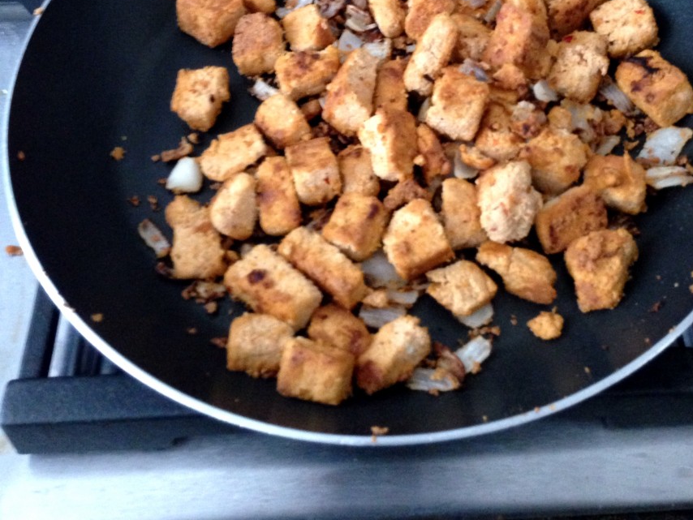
Physically, the chopped white onion piece at column 665, row 144 is about 23 millimeters in length.
In the real world, the longest dimension of the cubed tofu at column 273, row 286 is about 32 millimeters.
The cubed tofu at column 273, row 286 has a width of 20 millimeters.
A gripper closing on the chopped white onion piece at column 665, row 144 needs an opening of about 14 millimeters.
Measured point to point, the chopped white onion piece at column 665, row 144 and the cubed tofu at column 273, row 286 are 154 millimeters apart.
